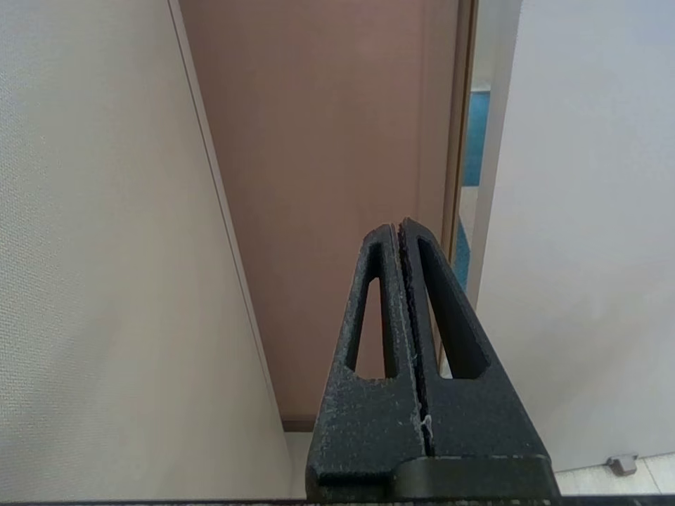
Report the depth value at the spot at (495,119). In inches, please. 17.9
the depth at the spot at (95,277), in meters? 0.275
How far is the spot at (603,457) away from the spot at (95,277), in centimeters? 88.5
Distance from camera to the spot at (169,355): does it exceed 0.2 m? yes
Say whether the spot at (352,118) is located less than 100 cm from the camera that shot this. yes
